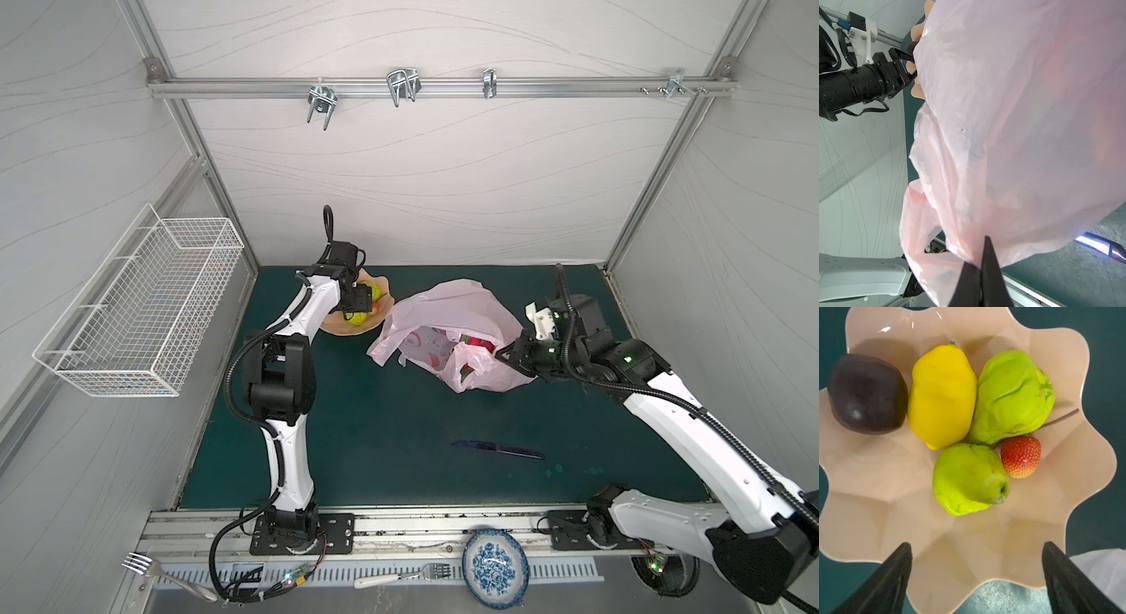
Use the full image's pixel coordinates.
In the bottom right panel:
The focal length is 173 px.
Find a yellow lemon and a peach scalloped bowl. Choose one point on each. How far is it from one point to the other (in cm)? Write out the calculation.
Yellow lemon: at (942, 396), depth ≈ 13.9 cm
Peach scalloped bowl: at (871, 521), depth ≈ 15.9 cm
Difference in the image plane ≈ 12.2 cm
Depth difference = 15.9 - 13.9 = 2.0 cm
Straight-line distance = √(difference in the image plane² + depth difference²) = √(12.2² + 2.0²) = 12.4 cm
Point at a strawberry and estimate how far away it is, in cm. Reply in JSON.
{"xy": [1021, 456], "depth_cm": 15.9}
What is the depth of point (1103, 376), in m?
0.206
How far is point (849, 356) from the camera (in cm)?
12.7
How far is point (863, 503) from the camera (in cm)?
16.1
